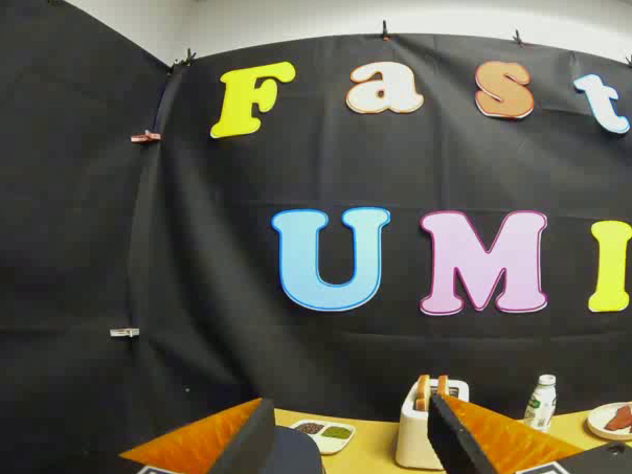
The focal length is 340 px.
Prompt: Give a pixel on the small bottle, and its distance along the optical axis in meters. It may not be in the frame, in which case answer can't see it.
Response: 540,402, 0.490 meters

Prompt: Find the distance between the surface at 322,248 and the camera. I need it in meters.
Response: 0.937 meters

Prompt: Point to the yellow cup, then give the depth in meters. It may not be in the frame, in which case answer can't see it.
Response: can't see it

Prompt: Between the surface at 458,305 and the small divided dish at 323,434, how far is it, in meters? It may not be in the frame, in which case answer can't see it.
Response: 0.530 meters

